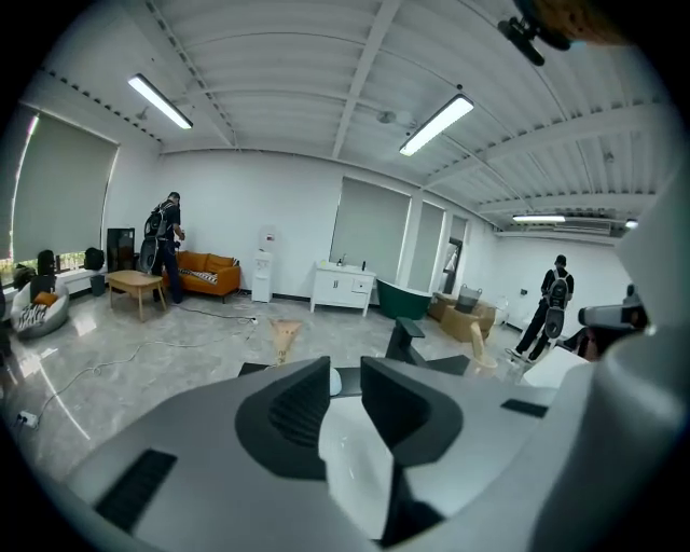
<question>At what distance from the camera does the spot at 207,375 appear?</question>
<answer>~37.4 inches</answer>
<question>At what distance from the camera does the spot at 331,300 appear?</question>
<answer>~105.1 inches</answer>
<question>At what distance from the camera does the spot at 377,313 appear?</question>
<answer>~122.3 inches</answer>
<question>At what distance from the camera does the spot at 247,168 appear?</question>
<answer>~95.6 inches</answer>
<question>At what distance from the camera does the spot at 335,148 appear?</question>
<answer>~86.9 inches</answer>
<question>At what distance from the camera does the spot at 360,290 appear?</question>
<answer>~108.0 inches</answer>
